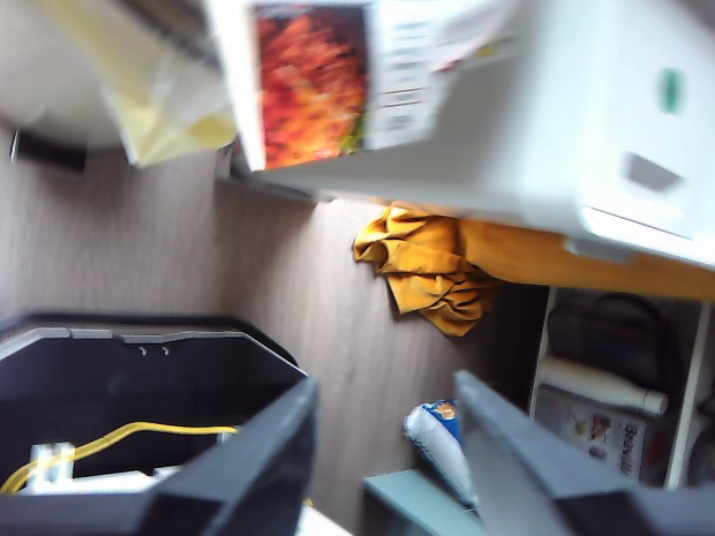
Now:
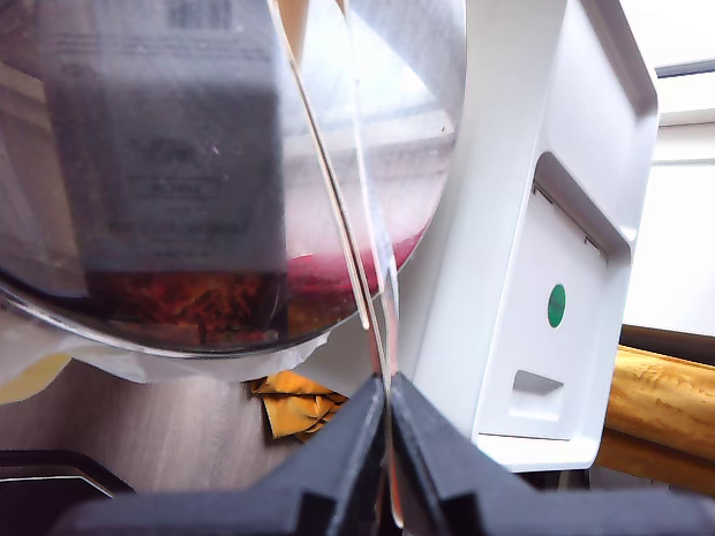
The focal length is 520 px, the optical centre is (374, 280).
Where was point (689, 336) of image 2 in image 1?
out of view
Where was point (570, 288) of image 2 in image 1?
[688, 77]
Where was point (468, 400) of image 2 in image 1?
[574, 166]
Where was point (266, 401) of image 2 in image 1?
[391, 280]
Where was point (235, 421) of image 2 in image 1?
[365, 297]
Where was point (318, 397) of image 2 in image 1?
[439, 276]
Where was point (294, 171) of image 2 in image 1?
out of view
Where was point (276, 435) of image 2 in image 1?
[402, 310]
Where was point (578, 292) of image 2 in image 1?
[698, 82]
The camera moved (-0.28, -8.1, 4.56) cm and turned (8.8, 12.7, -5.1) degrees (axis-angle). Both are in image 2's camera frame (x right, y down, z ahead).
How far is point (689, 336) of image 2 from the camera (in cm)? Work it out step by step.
In image 1: out of view, so can't triangulate
Depth ≈ 72.3 cm
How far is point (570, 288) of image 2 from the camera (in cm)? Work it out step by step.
In image 1: (688, 77)
Lens distortion: small
Without the rotation = (688, 77) rotated by (-8.8, -12.7, 5.1) degrees = (549, 199)
Disparity in y = 199 - 288 = -89 px
Pixels from centre = 199 - 280 = -81 px
Depth = (focal length * move down - pixels from centre * move ahead) / disparity = (520 * (-8.1) - (-81) * 4.56) / (-89) = (-4212 - (-369.36)) / (-89) = -3842.64 / (-89) = 43.2 cm
